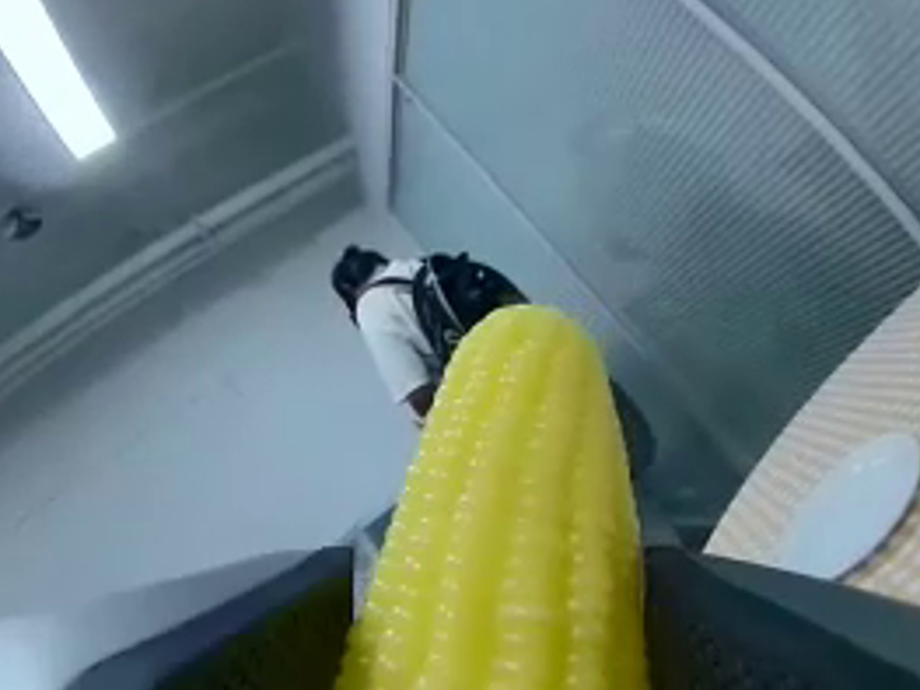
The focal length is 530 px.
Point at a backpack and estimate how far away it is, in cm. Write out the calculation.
Pixel: (456, 288)
Edges: (420, 324), (486, 267)
Size in pixels = sqrt((486 - 420)^2 + (324 - 267)^2) = 87 px
Real size: about 26.2 cm
Distance = focal length * real size / size in pixels = 530 * 26.2 / 87 = 159.6 cm
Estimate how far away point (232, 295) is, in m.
2.999
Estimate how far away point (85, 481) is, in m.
2.418
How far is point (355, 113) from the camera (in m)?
2.722
